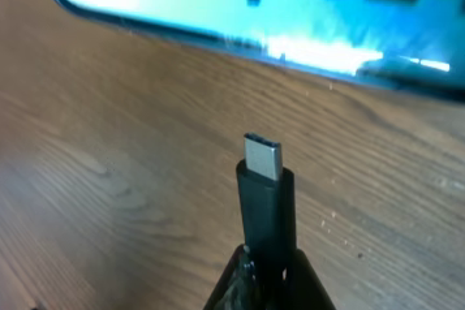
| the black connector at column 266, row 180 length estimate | 28 millimeters |
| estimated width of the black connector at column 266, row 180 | 11 millimeters |
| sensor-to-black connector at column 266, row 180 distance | 85 millimeters |
